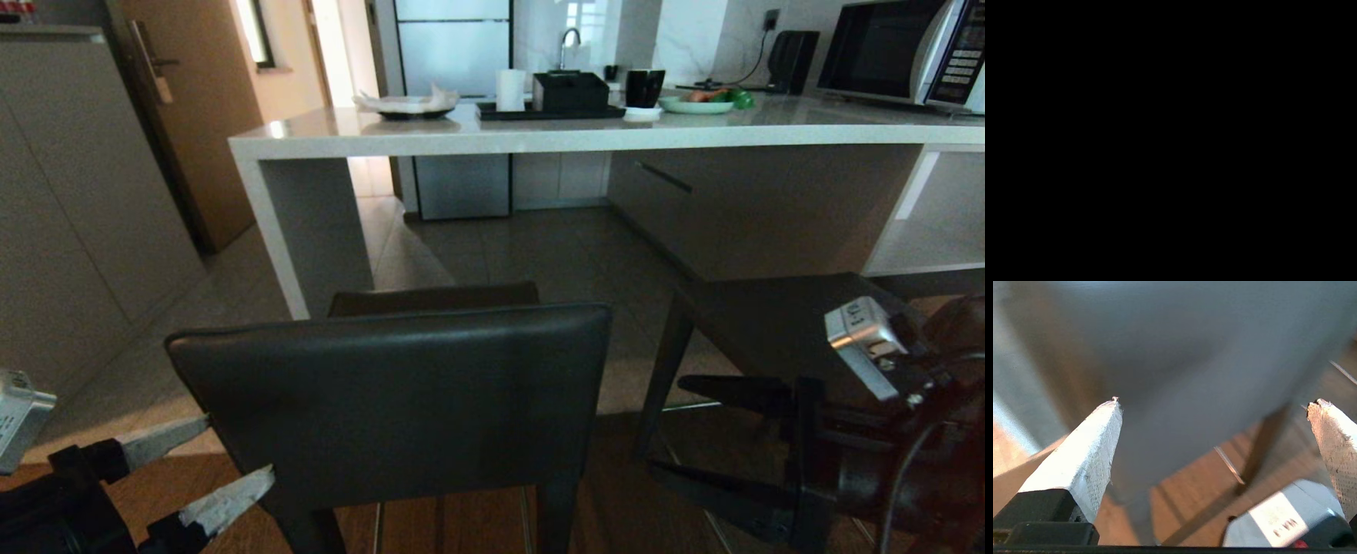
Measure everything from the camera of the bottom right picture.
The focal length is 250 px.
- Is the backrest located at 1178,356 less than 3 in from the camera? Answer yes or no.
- no
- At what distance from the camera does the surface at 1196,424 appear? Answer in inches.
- I'd say 9.8 in.
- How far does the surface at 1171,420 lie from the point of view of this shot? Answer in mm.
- 221 mm.
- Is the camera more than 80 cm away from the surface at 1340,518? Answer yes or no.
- no
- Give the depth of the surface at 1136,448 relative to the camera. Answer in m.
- Approximately 0.227 m.
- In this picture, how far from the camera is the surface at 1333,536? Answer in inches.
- Its depth is about 21.0 in.
